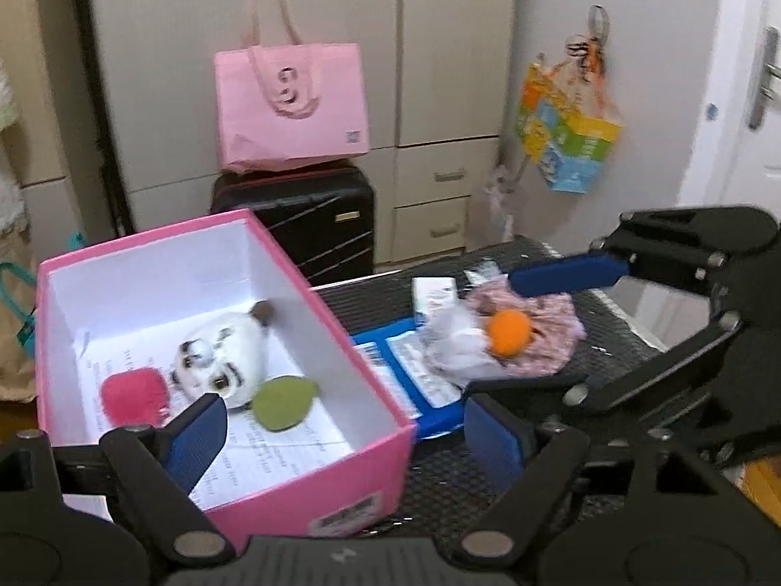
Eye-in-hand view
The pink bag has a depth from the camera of 98 cm.
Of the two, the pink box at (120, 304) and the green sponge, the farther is the pink box.
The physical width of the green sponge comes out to 4 cm.
